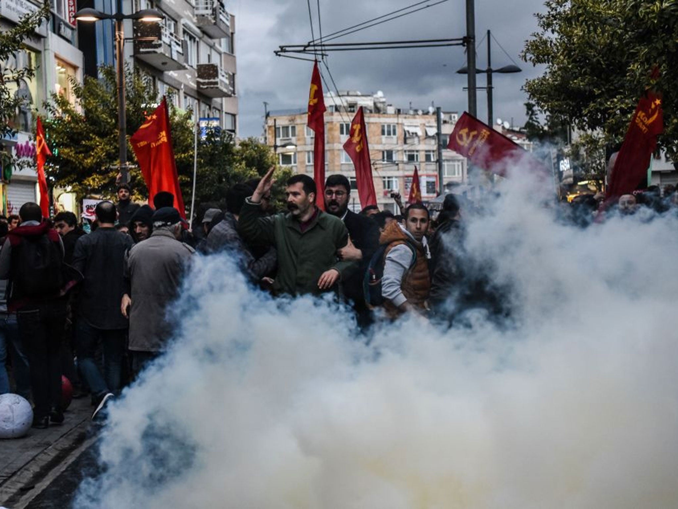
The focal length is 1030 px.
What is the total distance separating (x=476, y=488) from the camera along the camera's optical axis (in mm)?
4312

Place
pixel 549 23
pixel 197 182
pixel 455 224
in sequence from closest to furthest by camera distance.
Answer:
pixel 455 224, pixel 549 23, pixel 197 182

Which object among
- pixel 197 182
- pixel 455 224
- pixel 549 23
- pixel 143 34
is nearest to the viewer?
pixel 455 224

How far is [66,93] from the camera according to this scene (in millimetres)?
30859

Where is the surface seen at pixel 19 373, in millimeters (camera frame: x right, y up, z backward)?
(-3006, -1122, -9695)

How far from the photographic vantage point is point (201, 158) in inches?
1170

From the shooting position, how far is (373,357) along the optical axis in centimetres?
484

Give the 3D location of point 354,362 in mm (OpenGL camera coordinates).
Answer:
(73, -509, -4867)

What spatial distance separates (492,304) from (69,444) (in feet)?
14.3

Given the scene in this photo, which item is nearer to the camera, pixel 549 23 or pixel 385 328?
pixel 385 328

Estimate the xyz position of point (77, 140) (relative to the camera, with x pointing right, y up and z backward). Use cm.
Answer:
(-701, 305, -2767)

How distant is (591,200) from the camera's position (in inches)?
288

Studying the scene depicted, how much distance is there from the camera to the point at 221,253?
626 cm

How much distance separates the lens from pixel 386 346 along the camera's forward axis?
16.0ft

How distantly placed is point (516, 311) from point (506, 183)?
71 cm

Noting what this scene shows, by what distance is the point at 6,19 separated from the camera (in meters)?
24.7

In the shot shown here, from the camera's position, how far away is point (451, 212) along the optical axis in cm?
689

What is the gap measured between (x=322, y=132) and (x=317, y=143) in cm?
41

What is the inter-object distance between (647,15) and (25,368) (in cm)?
756

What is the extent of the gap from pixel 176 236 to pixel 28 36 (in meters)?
8.60

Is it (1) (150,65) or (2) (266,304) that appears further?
(1) (150,65)

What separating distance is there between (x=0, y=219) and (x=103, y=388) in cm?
314

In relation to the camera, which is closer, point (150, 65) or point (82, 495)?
point (82, 495)
